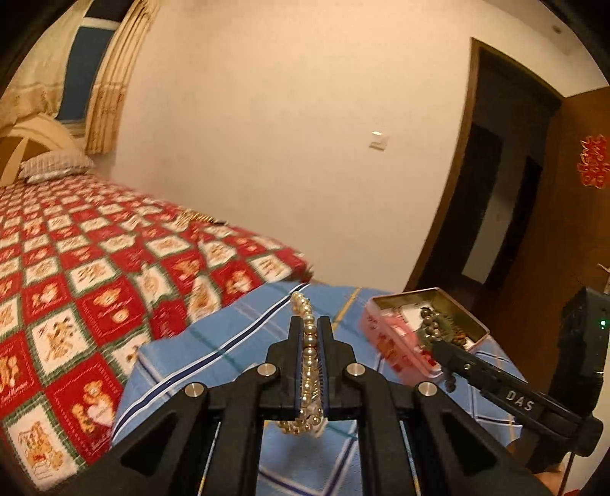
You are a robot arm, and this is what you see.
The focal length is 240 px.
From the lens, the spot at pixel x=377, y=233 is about 130.6 centimeters away.
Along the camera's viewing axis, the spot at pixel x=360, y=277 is 142.4 centimeters out.
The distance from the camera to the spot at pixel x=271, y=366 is 8.0 centimeters.
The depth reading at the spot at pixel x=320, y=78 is 108.0 centimeters.
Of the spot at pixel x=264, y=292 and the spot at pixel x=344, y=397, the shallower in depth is the spot at pixel x=344, y=397.
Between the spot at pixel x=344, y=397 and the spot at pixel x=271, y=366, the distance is 2.9 centimeters.
